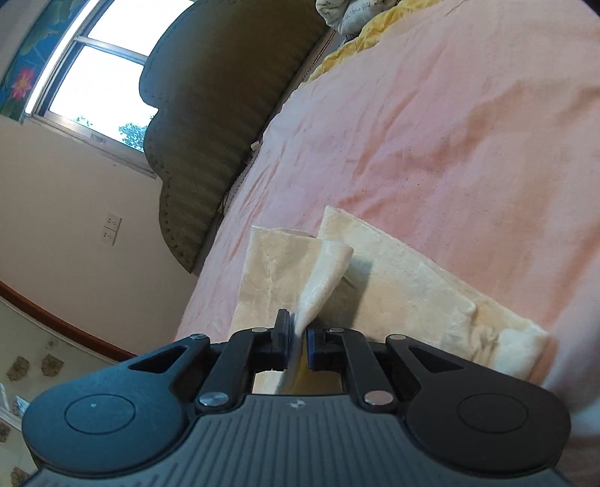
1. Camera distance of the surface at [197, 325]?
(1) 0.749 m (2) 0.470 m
2
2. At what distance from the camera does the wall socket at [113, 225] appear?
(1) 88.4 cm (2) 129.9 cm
2
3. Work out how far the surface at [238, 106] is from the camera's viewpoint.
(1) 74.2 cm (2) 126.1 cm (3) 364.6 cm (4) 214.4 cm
2
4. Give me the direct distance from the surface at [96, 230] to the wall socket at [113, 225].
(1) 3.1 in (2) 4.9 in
2
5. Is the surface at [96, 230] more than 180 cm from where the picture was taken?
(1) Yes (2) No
2
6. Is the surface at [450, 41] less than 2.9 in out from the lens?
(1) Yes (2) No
2
